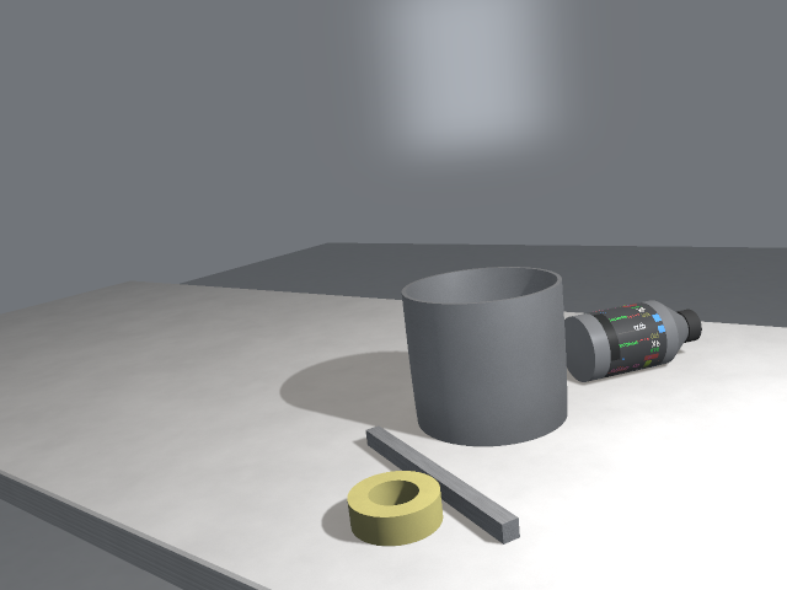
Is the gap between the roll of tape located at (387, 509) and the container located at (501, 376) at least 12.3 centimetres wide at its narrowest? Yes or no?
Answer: no
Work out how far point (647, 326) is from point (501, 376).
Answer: around 18.2 centimetres
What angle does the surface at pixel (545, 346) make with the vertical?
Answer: around 0°
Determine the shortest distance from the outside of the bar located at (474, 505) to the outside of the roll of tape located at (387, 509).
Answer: around 0.7 centimetres
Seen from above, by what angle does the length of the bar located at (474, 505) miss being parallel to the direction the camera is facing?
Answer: around 27°
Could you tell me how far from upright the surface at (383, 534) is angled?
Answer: around 0°
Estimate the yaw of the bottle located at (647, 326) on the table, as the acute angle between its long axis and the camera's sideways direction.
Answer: around 18°
